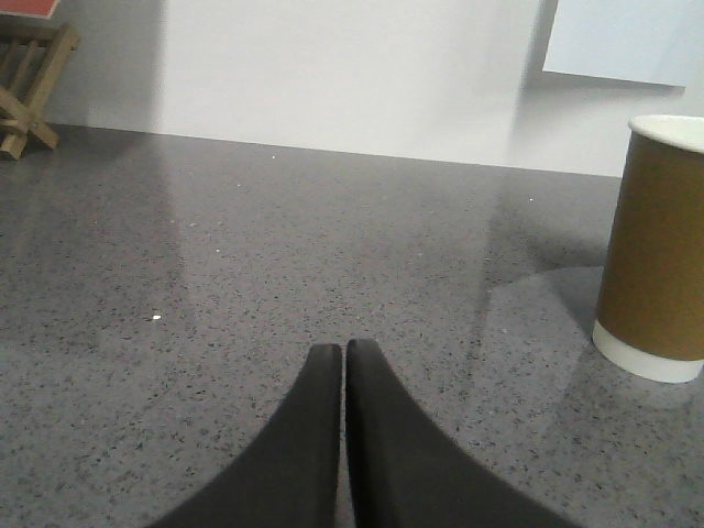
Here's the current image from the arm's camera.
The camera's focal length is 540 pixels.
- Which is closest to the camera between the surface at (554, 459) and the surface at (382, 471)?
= surface at (382, 471)
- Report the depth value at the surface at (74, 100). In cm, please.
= 67.4
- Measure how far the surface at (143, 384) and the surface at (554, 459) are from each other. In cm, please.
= 18.7
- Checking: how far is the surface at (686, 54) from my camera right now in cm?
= 58.6
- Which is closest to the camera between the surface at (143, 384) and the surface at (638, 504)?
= surface at (638, 504)
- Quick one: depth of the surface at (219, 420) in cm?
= 23.8
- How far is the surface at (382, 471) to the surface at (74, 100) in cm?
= 71.8
